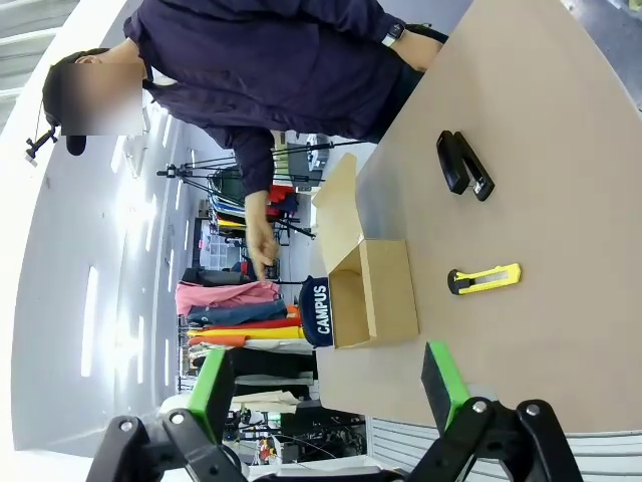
Depth ordering question: the stapler in front of the point at 147,359 relative to the camera?
yes
how far away is the point at 124,146 from the point at 89,330
[feet] Round it.
The vector from the point at 89,330 to the point at 124,146 has a length of 8 ft.
checking depth order, the point at 31,319 or the point at 304,53 nearer the camera?
Of the point at 31,319 and the point at 304,53, the one in front from the camera's view is the point at 304,53.
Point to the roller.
I'd need a view that shows the roller, and this one doesn't.
Between the point at 123,151 and the knife, which is nearer the lens?
Measured from the camera, the closer of the knife and the point at 123,151 is the knife.
